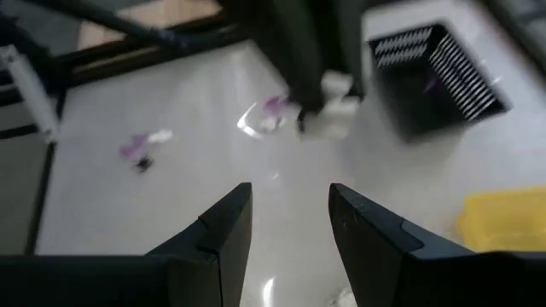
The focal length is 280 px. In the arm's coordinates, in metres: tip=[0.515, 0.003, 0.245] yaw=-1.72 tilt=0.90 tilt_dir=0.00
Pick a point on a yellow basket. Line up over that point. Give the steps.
Yellow basket: at (501, 224)
Going straight down, the gripper lands at: (319, 274)
Gap right in the picture: about 0.200 m
Gap up in the picture: about 0.046 m
Picture right, in the arm's axes = (cos(yaw), sin(yaw)) = (cos(-1.72), sin(-1.72)) = (-0.149, -0.989)
Picture up, in the arm's axes = (-sin(yaw), cos(yaw)) = (0.989, -0.149)
Move = gap right * picture right + gap up * picture up = 0.200 * (-0.149, -0.989) + 0.046 * (0.989, -0.149) = (0.016, -0.205) m
Goal = tip + move = (0.515, 0.003) + (0.016, -0.205) = (0.531, -0.202) m
Distance to move = sqrt(0.016^2 + (-0.205)^2) = 0.206 m
Lined up before moving (within 0.02 m)? 0.206 >= 0.02, so no
